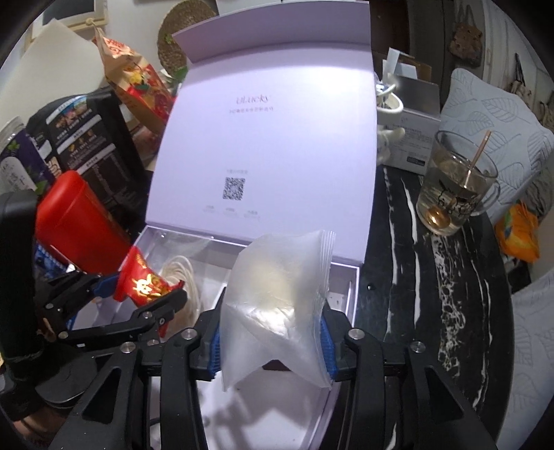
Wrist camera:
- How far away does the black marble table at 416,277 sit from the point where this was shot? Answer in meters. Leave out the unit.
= 0.187
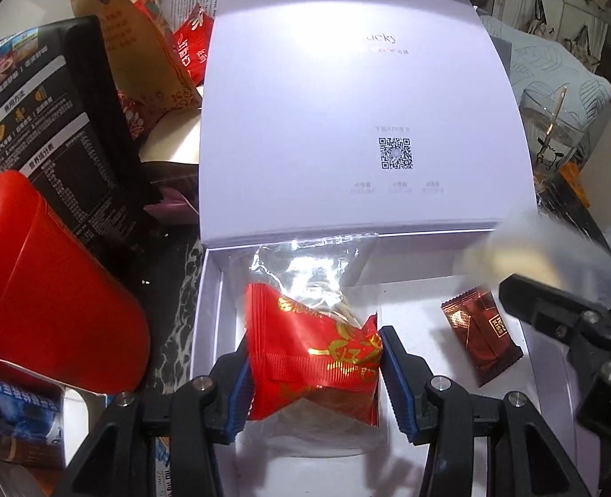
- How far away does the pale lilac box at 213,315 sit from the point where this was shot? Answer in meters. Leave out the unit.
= 0.140
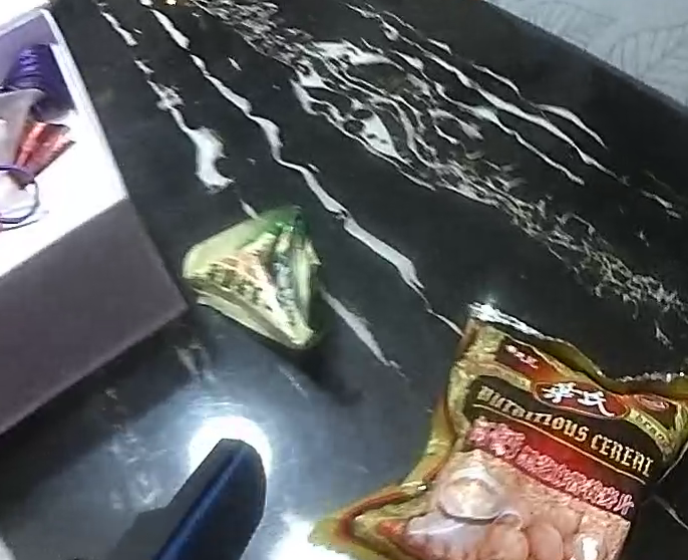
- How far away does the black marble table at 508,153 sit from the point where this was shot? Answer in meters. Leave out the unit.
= 0.264
